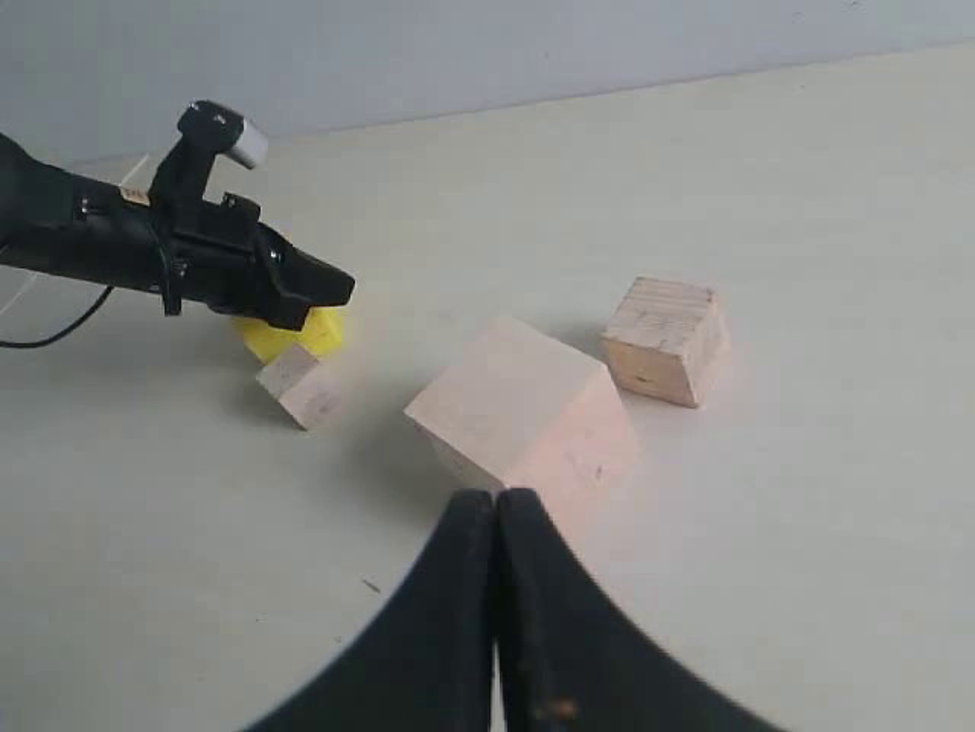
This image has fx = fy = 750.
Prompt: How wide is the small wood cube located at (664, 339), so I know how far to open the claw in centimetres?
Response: roughly 6.5 centimeters

